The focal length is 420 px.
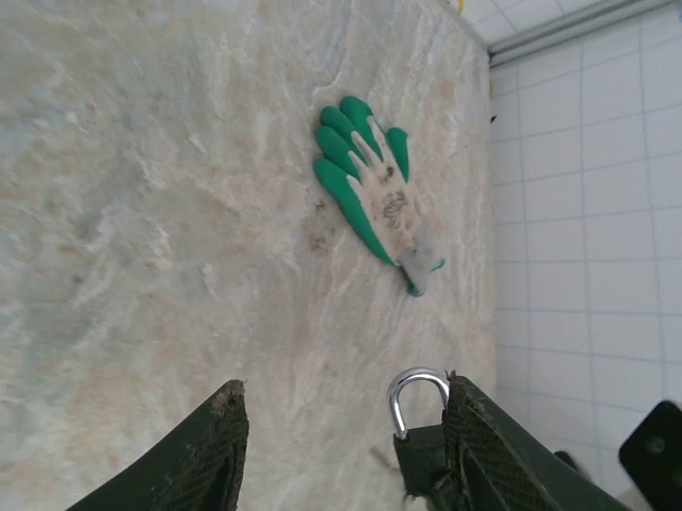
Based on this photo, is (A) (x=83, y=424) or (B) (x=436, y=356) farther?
(B) (x=436, y=356)

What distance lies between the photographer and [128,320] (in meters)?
0.24

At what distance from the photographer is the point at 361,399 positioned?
1.299 feet

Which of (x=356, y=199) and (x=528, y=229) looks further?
(x=528, y=229)

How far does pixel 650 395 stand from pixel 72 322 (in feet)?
2.27

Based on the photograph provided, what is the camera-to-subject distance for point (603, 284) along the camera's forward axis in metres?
0.62

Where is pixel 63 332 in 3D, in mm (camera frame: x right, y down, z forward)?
(-146, 40, 218)

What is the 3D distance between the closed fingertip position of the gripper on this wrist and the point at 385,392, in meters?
0.35

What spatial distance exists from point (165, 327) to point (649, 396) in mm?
643

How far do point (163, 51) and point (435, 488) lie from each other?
0.954ft

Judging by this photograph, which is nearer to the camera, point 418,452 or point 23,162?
point 418,452

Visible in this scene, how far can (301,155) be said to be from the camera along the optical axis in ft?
1.16

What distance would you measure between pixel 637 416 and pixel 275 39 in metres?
0.67

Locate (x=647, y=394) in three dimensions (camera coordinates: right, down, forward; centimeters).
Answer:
(43.0, 19.1, 57.7)

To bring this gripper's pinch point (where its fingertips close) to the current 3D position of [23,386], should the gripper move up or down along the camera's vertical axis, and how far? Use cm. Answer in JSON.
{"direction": "down", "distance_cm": 3.1}

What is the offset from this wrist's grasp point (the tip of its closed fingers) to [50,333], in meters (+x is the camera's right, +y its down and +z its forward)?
(-0.151, 0.007, 0.119)

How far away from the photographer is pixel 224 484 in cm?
8.1

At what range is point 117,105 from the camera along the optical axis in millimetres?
245

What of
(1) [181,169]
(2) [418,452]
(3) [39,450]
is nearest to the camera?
(2) [418,452]

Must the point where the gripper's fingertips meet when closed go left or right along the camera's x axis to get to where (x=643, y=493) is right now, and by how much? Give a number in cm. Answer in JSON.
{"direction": "right", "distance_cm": 13.4}

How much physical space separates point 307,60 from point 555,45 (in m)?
0.52

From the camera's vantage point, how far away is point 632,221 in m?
0.60

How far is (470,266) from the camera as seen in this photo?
58.5 cm

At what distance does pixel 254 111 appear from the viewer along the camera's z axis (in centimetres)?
31.9

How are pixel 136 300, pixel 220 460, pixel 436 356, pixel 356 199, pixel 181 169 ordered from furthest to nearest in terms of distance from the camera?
pixel 436 356
pixel 356 199
pixel 181 169
pixel 136 300
pixel 220 460

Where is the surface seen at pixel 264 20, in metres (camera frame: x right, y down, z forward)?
(-0.060, -0.189, 0.331)

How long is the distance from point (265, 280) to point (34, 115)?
0.17m
